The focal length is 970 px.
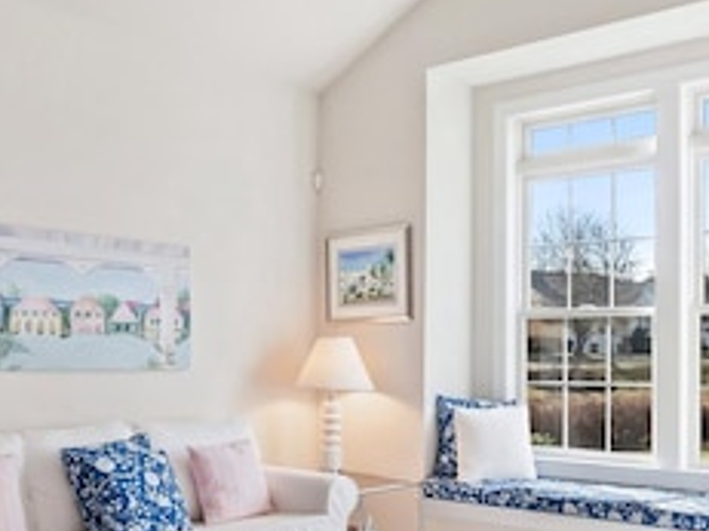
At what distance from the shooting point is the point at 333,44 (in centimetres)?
565

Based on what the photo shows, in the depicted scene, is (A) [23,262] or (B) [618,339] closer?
(A) [23,262]

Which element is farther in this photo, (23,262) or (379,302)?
(379,302)

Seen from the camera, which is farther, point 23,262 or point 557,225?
point 557,225

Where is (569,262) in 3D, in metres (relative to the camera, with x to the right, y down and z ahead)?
(1.22, 0.00, 5.57)

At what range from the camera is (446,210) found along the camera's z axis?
5.64 metres

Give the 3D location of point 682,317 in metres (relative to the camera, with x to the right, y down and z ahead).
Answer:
(1.71, 0.29, 5.05)

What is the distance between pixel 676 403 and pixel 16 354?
3264 mm

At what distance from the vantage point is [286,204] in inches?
226

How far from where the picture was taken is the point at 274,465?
17.7 feet

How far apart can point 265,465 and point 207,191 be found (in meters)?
1.49

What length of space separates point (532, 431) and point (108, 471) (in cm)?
265

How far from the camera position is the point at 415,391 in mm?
5394

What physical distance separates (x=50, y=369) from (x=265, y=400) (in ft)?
4.46

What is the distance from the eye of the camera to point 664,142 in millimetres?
5178

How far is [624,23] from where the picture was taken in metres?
4.86

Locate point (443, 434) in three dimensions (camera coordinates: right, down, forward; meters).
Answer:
(0.50, 0.95, 5.33)

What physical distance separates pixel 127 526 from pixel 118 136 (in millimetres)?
1966

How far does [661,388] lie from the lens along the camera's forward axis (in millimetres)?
5053

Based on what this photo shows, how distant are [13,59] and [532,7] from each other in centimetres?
254

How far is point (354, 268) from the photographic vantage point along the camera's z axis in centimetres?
567
